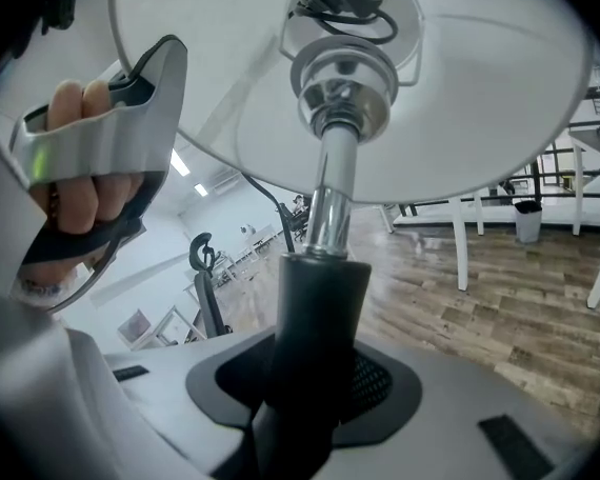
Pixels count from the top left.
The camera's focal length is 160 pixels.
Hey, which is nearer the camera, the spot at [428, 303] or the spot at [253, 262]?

the spot at [428, 303]

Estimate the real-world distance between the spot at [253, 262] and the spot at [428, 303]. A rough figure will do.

16 feet

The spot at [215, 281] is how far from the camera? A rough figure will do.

16 feet

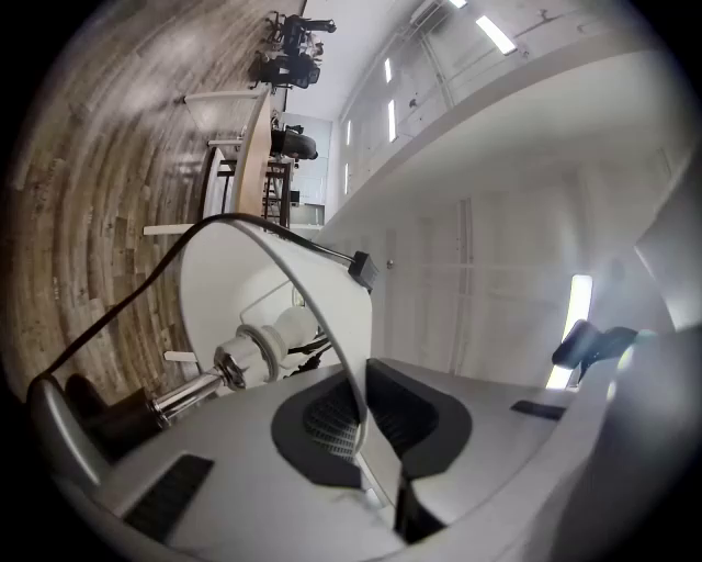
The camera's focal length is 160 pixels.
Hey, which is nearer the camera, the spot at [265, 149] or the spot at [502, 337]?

the spot at [265, 149]

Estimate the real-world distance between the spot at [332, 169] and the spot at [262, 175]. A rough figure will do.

21 feet

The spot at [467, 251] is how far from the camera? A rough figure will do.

7 feet

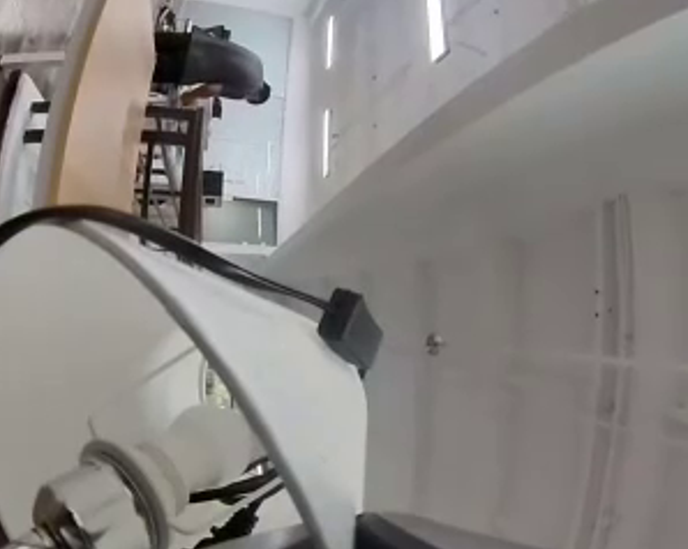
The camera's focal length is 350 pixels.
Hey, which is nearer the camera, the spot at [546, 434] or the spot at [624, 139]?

the spot at [624, 139]

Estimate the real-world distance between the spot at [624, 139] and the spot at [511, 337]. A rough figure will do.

6 feet

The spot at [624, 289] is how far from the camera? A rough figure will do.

6 feet

